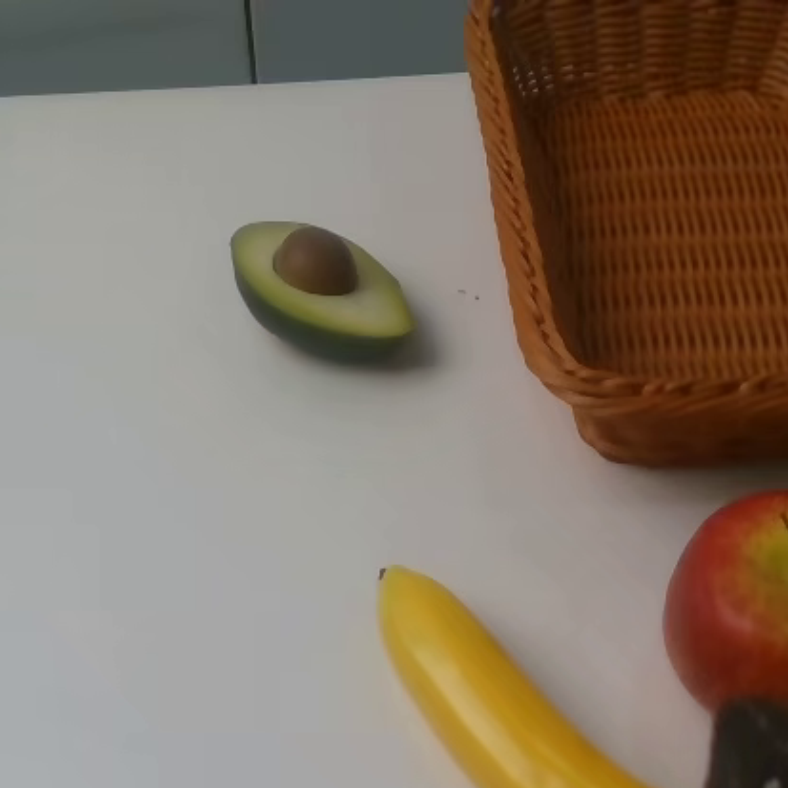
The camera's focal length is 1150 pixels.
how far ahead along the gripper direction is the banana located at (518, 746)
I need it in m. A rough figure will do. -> Still 0.20 m.
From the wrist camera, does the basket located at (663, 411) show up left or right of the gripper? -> For the basket located at (663, 411), it's right.
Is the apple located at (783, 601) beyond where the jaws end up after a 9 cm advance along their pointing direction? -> yes
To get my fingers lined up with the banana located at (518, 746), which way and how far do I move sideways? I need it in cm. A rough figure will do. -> Something like 7 cm to the right.
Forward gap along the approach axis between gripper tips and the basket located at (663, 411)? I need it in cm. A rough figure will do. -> The basket located at (663, 411) is 28 cm ahead.
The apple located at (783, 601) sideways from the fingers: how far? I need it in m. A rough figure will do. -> 0.15 m to the right.
